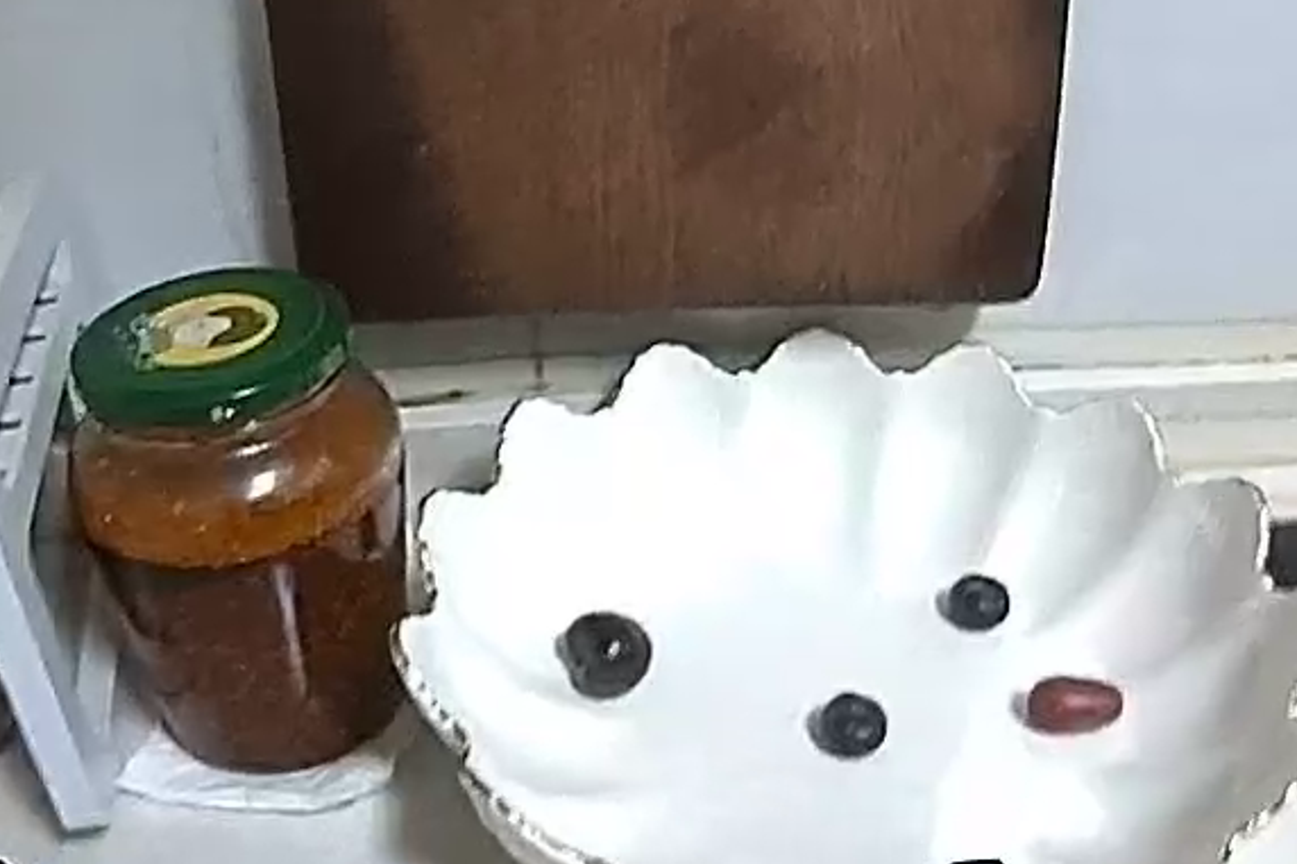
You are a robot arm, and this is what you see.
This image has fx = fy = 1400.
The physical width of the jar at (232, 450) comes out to 9.5 cm.
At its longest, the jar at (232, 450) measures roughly 15.8 cm.
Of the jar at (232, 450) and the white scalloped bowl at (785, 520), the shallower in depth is the jar.
